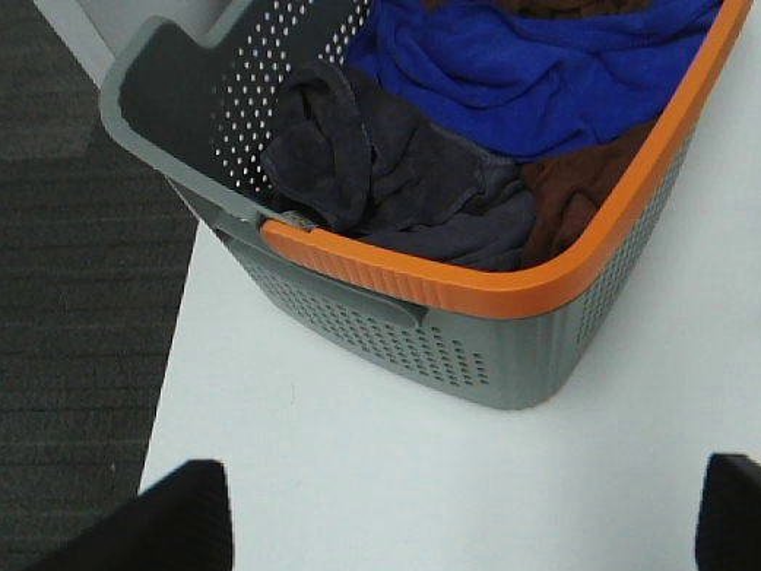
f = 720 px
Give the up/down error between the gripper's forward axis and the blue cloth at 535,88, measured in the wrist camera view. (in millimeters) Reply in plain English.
Relative to where the jaws point in the wrist view, the blue cloth at 535,88 is 43 millimetres up.
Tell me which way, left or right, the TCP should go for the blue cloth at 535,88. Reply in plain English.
Horizontally, the blue cloth at 535,88 is offset from the gripper to the right.
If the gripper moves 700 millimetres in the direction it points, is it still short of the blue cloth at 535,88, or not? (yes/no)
No.
